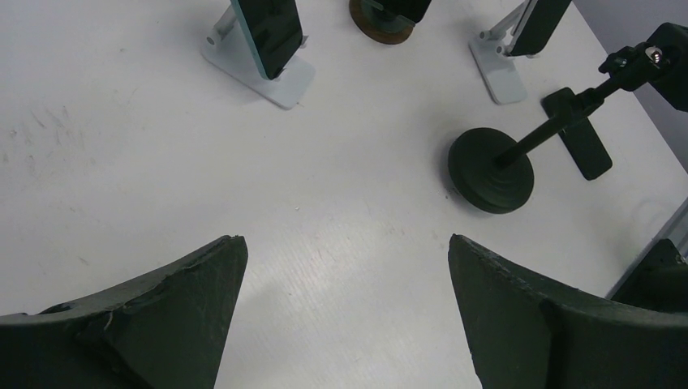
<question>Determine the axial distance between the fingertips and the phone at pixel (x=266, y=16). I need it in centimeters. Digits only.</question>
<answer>22.5</answer>
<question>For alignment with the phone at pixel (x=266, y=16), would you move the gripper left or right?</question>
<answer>left</answer>
